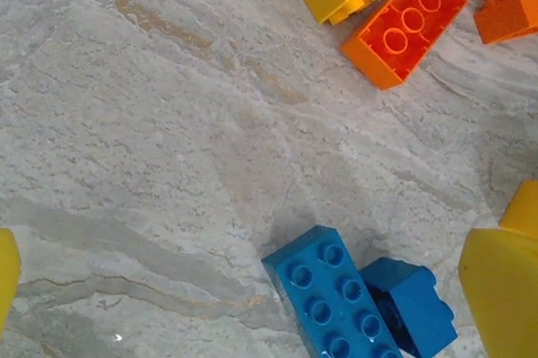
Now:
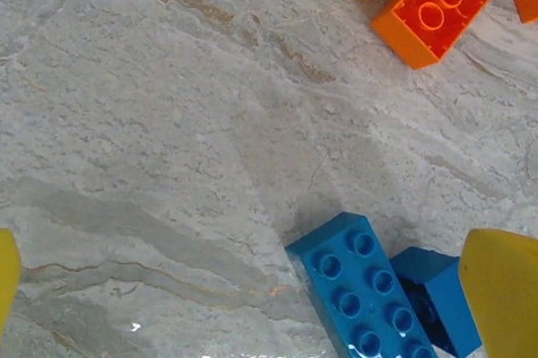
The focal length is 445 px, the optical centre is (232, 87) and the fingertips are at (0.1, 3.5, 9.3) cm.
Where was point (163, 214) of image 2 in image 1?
[146, 229]
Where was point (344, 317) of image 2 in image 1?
[316, 325]
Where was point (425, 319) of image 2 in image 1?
[392, 325]
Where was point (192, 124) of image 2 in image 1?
[173, 145]
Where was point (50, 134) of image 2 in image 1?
[39, 156]
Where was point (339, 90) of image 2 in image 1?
[312, 111]
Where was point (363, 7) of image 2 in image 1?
[333, 32]
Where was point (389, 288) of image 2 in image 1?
[358, 296]
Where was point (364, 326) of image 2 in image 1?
[335, 332]
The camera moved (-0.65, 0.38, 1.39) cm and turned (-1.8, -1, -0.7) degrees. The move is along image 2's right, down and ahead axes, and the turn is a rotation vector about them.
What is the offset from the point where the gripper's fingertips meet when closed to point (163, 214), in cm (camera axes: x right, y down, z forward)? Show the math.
Same point in image 1: (146, 229)
Lens distortion: small
Corrected for the turn = (146, 229) rotated by (1.8, 1, 0.7) degrees = (153, 212)
Shift in x = 153 - 163 = -10 px
Pixels from centre = 153 - 232 = -79 px
Depth = (focal length × move right - pixels from centre × move ahead) / shift = (445 × (-0.65) - (-79) × 1.39) / (-10) = (-289.25 - (-109.81)) / (-10) = -179.44 / (-10) = 17.9 cm
Right of the camera = (x - centre x) × depth / focal length = (163 - 232) × 17.9 / 445 = -2.8 cm
Down from the camera = (y - centre y) × depth / focal length = (214 - 87) × 17.9 / 445 = 5.1 cm
From the fingertips = (right, down, depth) - fingertips = (-2.8, 5.1, 17.9) - (0.1, 3.5, 9.3) = (-2.9, 1.6, 8.6) cm
Between the fingers? no
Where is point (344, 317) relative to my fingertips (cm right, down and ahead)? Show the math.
Same point in image 1: (316, 325)
Lens distortion: small
Corrected for the turn = (316, 325) rotated by (1.8, 1, 0.7) degrees = (320, 309)
Shift in x = 320 - 344 = -24 px
Pixels from centre = 320 - 232 = 88 px
Depth = (focal length × move right - pixels from centre × move ahead) / shift = (445 × (-0.65) - 88 × 1.39) / (-24) = (-289.25 - 122.32) / (-24) = -411.57 / (-24) = 17.1 cm
Right of the camera ≈ 4.3 cm
Down from the camera ≈ 9.0 cm
From the fingertips = (right, down, depth) - fingertips = (4.3, 9.0, 17.1) - (0.1, 3.5, 9.3) = (4.2, 5.5, 7.8) cm
Between the fingers? no
